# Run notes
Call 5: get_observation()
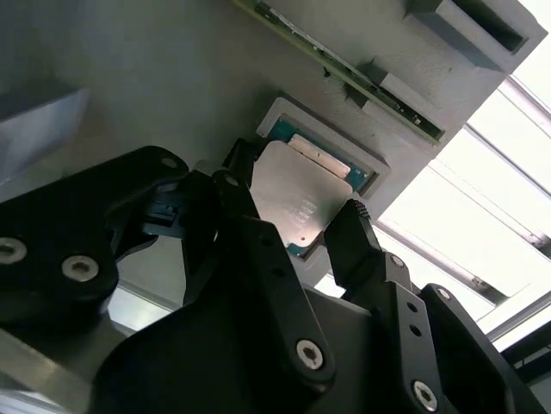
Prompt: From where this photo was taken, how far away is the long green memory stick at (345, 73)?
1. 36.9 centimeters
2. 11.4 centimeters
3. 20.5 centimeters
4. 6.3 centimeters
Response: 2.

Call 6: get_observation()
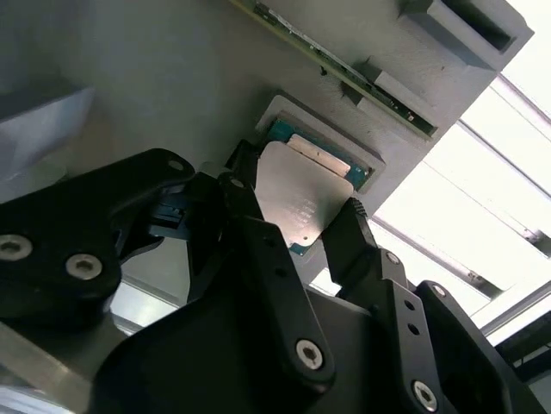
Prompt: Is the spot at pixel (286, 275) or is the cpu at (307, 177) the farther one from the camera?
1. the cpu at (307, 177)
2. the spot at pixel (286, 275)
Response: 1.

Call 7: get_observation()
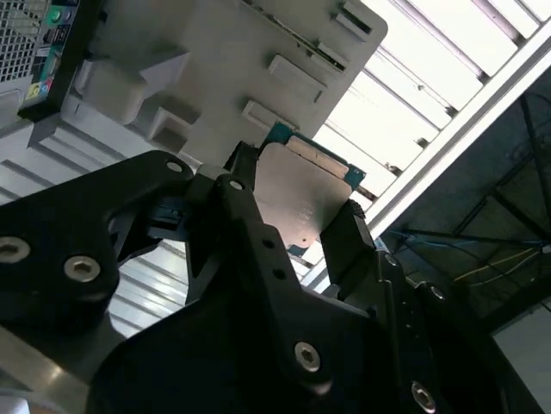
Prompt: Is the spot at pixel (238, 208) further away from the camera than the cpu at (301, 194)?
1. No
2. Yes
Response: 1.

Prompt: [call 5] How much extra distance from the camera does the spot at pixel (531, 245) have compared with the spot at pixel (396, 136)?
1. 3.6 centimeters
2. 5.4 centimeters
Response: 1.

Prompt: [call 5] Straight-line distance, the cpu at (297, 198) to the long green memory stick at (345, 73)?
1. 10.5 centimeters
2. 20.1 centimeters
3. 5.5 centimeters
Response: 3.

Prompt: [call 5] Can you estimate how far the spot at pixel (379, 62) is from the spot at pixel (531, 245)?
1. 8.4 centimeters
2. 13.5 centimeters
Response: 2.

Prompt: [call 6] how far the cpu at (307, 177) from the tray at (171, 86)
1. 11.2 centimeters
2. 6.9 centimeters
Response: 2.

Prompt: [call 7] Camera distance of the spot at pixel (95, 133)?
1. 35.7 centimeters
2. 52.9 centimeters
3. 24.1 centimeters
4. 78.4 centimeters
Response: 1.

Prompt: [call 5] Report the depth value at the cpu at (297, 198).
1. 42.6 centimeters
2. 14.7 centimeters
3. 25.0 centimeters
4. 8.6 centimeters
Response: 2.

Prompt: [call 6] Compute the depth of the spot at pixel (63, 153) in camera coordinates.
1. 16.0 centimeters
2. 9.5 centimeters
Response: 1.

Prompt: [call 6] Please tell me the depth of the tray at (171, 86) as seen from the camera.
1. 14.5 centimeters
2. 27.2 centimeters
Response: 1.

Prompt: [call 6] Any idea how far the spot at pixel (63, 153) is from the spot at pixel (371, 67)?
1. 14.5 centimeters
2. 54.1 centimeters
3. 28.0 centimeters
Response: 1.

